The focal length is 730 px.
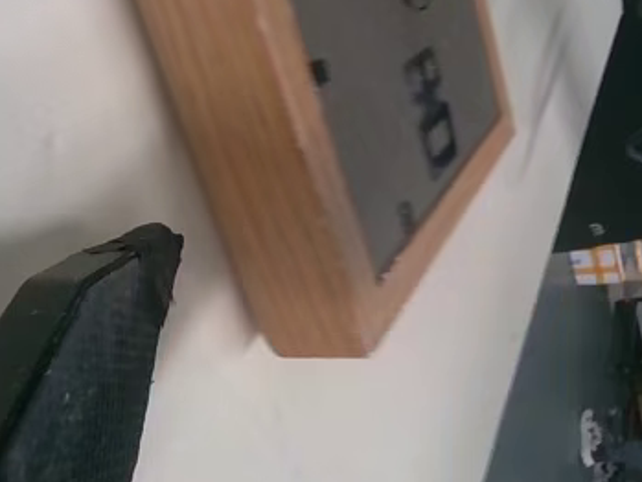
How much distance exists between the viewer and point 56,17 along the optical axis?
0.324 ft

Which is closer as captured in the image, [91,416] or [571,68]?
[91,416]

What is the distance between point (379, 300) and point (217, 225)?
31 millimetres

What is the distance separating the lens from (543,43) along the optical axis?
1.104 ft

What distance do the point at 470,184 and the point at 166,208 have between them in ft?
0.282

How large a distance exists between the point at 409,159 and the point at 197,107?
0.048 meters

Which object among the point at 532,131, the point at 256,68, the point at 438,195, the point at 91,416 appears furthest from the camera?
the point at 532,131

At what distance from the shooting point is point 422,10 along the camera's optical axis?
0.156m

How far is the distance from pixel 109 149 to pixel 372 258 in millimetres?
47

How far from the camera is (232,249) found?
0.124 m

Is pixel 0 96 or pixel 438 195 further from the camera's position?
pixel 438 195

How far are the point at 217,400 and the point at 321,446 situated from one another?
0.112 feet

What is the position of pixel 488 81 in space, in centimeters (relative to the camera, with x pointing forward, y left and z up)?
(19.9, -4.7, 4.5)

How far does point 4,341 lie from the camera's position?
7.0 cm

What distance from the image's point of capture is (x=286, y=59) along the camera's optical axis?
4.13 inches

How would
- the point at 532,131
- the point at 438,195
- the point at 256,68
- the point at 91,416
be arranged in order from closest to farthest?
the point at 91,416 < the point at 256,68 < the point at 438,195 < the point at 532,131

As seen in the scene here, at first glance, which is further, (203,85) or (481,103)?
(481,103)

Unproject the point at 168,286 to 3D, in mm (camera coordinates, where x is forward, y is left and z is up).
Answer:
(97, 20, -6)

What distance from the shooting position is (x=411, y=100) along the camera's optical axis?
0.146 meters

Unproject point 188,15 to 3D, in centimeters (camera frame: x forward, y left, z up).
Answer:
(10.5, 1.9, 3.3)

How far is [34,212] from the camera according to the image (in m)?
0.096

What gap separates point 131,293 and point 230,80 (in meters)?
0.037

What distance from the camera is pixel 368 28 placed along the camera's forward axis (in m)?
0.130
